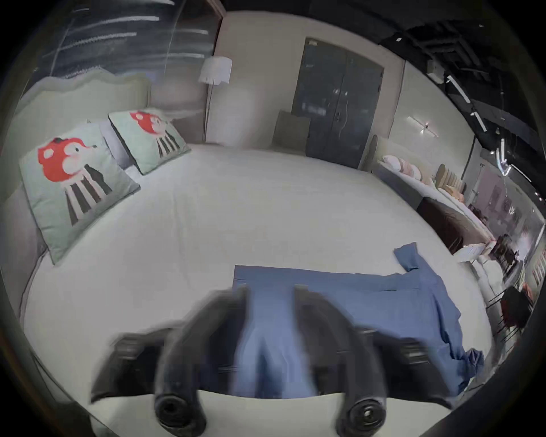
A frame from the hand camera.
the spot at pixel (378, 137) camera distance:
87.6 inches.
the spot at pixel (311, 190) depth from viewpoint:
25.8 inches.
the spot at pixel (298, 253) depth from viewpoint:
14.1 inches.
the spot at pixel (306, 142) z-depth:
65.3 inches.
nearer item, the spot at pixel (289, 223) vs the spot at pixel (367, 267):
The spot at pixel (367, 267).
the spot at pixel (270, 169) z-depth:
30.4 inches.
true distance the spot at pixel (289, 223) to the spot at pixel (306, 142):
59.9 inches.
